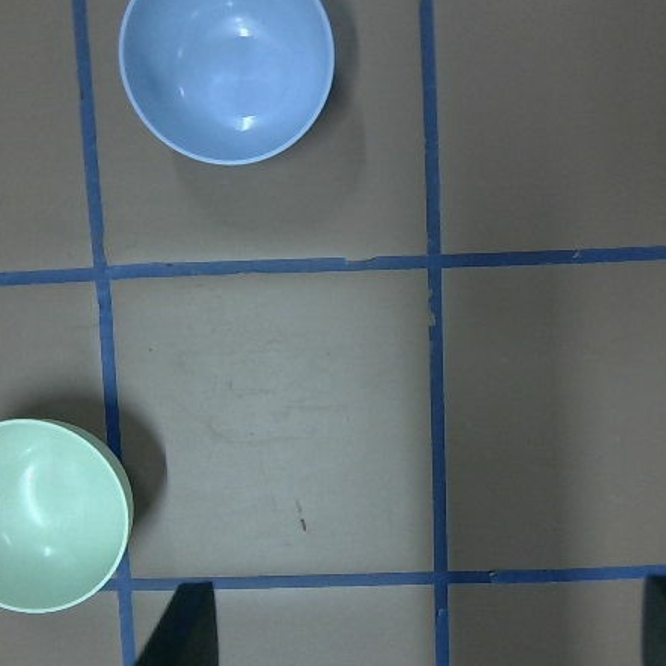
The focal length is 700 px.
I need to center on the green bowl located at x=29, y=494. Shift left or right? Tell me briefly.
Left, no doubt.
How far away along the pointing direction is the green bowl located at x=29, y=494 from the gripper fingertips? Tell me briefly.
Close to 34.8 centimetres.
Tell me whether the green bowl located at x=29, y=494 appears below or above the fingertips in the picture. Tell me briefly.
In the picture, the green bowl located at x=29, y=494 is above the fingertips.
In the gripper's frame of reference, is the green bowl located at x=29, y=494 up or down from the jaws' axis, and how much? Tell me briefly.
Shift 9.5 centimetres down.
